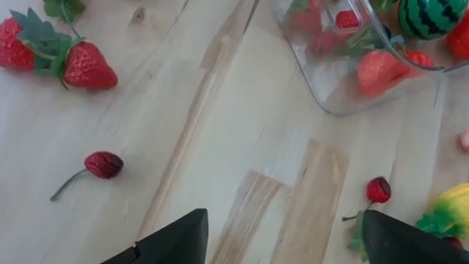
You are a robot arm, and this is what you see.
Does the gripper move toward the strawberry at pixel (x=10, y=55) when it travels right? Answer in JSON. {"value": false}
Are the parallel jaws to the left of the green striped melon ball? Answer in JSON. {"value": true}
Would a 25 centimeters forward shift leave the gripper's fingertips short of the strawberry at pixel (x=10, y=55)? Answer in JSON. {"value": false}
